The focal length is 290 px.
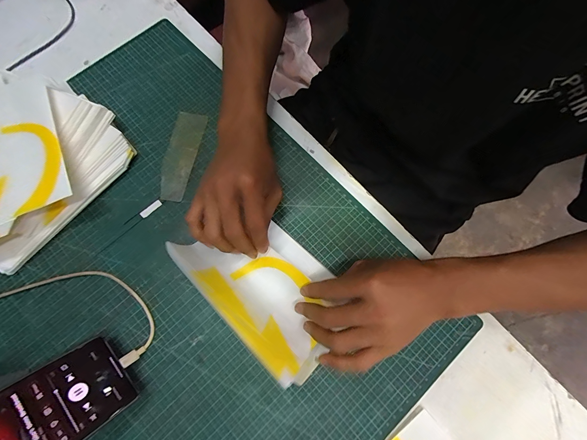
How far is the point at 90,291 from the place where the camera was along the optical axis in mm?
332

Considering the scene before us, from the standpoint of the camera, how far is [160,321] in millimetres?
322

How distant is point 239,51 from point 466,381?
0.437 m

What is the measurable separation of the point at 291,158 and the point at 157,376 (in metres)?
0.291

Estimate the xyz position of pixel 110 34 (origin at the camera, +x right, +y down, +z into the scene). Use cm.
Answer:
(-27.4, -27.8, 43.4)

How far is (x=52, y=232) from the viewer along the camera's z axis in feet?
1.119

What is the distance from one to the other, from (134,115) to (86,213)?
0.144 meters

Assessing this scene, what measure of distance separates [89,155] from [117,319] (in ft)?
0.655

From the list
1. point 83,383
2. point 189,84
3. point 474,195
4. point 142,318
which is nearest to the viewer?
point 83,383

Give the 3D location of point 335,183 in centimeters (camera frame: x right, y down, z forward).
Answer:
(5.3, -4.6, 36.3)

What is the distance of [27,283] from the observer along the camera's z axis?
0.336 meters

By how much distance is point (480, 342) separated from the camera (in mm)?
312

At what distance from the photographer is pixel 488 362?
308mm

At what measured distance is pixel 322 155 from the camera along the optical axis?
0.377m

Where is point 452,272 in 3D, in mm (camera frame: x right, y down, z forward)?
(148, 49, 269)

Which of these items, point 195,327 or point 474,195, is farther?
point 474,195

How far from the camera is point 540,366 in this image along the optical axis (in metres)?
0.308

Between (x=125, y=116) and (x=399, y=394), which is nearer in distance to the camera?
(x=399, y=394)

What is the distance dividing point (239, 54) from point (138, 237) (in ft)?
0.806

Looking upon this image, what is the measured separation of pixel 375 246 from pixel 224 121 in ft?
0.728

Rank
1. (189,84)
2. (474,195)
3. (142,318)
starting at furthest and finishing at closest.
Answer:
1. (189,84)
2. (474,195)
3. (142,318)

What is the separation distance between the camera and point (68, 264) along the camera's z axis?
13.39 inches

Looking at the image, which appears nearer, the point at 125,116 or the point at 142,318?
the point at 142,318
